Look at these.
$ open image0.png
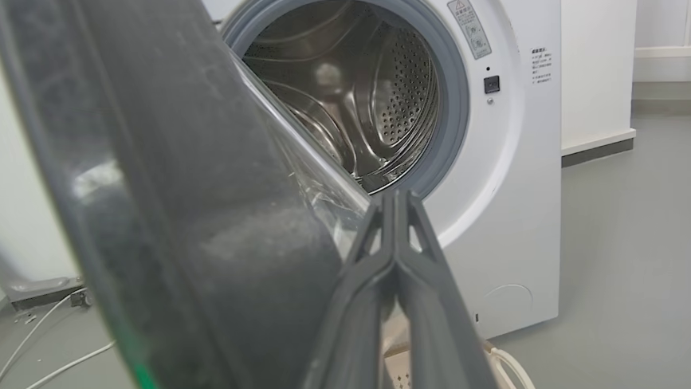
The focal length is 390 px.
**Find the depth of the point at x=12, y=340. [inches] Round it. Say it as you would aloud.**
forty-four inches

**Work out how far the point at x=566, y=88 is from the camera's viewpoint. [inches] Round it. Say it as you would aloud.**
forty-three inches

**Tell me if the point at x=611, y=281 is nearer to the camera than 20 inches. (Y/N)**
N

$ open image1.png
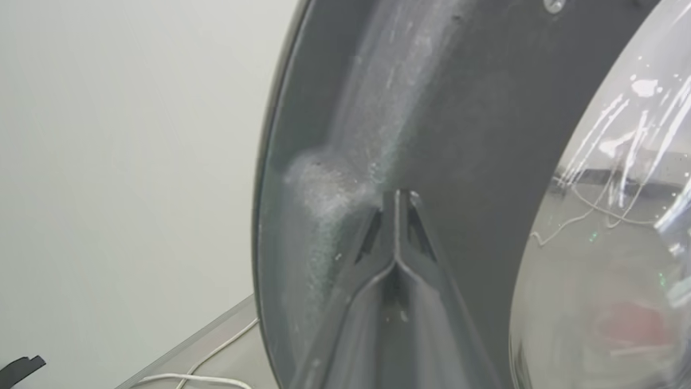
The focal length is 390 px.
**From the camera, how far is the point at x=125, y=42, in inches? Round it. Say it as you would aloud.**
twenty-two inches

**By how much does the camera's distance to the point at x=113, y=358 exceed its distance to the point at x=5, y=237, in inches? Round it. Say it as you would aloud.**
six inches

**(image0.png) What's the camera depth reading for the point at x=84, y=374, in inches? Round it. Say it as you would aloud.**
thirty-seven inches

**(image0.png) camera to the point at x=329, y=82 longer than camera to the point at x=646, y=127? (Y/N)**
N

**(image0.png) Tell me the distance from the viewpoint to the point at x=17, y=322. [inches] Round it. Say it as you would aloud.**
forty-seven inches

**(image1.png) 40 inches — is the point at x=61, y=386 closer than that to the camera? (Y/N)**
Y

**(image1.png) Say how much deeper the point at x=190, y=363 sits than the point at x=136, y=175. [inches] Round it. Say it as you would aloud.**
nine inches

